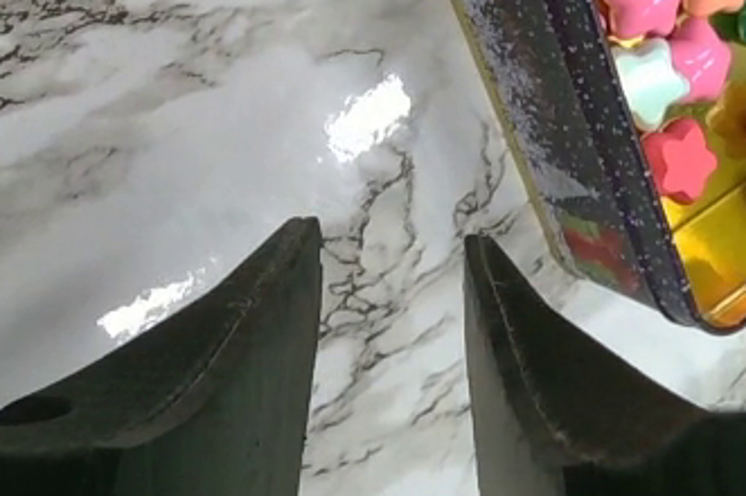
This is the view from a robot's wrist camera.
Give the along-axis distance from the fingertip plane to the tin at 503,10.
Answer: Approx. 73 mm.
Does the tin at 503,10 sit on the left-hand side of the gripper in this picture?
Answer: No.
